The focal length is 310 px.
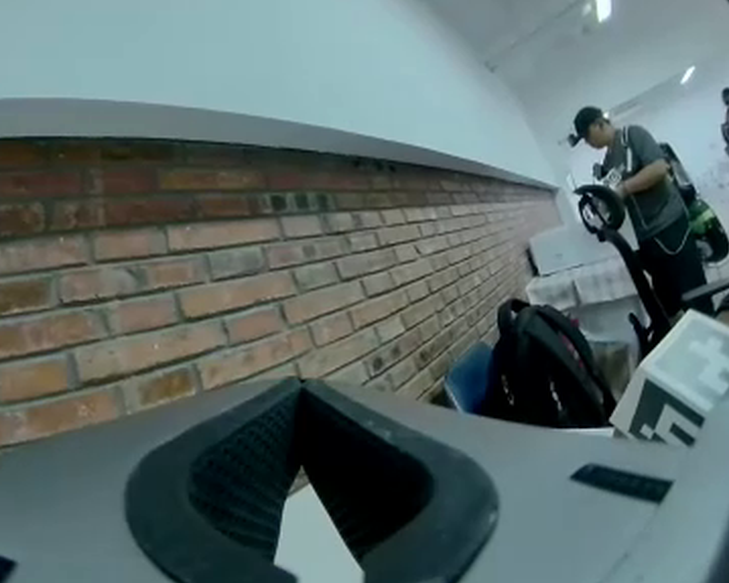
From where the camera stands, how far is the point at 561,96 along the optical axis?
3545 millimetres

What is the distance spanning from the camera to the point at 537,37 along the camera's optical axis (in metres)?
2.524

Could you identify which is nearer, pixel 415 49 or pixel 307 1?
pixel 307 1

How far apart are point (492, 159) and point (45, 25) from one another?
1675 mm

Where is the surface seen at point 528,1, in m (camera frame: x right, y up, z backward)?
(1.718, 2.540, -2.020)

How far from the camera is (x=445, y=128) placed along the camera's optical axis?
1.054m

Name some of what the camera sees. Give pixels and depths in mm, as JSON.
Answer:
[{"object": "brick wall", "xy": [145, 279], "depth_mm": 400}]

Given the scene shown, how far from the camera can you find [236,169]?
55.0 cm

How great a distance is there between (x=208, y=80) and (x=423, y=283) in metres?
0.789

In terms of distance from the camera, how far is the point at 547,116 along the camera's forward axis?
384.6cm

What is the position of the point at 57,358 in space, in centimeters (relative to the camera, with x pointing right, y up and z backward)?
(-40.6, -11.5, -29.3)

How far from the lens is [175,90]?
328mm

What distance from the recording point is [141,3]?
0.280 m

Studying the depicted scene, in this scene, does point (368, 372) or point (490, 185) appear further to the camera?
point (490, 185)

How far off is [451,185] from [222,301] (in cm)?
114.6

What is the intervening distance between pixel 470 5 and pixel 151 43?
2.931 meters

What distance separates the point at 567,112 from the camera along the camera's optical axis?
12.644 ft

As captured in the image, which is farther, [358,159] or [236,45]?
[358,159]
